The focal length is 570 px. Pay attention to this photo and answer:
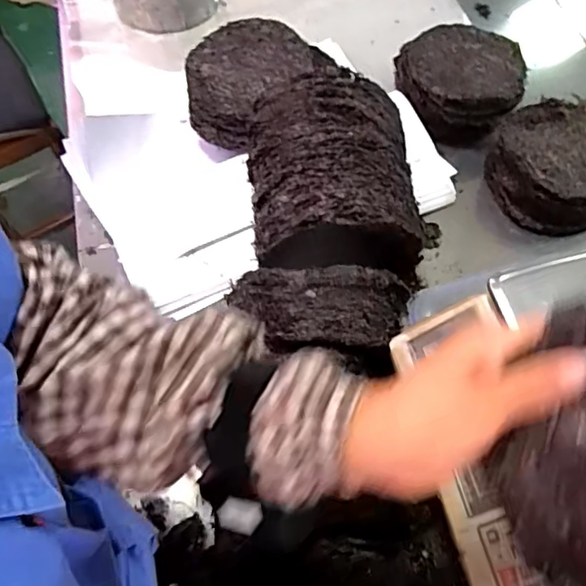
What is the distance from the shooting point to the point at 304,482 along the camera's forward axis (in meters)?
0.291

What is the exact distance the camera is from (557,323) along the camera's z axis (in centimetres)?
27.6

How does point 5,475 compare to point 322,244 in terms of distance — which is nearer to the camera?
point 5,475

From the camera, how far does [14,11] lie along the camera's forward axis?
81.29 inches

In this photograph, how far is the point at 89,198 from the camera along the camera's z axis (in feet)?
3.208

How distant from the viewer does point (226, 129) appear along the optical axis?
2.839ft

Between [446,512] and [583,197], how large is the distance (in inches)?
21.18

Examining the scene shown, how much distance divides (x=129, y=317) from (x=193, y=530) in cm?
43.8

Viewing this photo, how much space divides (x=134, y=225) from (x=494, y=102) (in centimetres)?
64.4

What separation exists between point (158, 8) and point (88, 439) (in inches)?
37.60

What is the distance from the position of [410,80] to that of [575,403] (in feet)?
2.507

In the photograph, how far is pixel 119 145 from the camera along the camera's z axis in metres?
0.979

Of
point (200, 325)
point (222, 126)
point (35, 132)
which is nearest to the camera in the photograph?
point (200, 325)

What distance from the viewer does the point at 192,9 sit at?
1082 mm

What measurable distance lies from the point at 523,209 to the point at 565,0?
585mm

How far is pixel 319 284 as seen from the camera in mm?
586

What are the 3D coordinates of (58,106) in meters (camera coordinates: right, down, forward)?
(-0.847, -0.679, 2.214)

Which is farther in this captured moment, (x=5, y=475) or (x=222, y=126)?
(x=222, y=126)

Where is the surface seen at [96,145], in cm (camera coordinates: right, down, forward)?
(-31.5, -23.9, 97.7)

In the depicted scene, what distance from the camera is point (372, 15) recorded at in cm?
108.1

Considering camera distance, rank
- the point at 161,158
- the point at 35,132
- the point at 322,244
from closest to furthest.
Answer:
the point at 322,244 → the point at 161,158 → the point at 35,132

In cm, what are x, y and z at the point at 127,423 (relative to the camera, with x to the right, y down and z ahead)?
(-8.7, 7.0, 31.0)

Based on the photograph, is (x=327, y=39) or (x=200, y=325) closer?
(x=200, y=325)
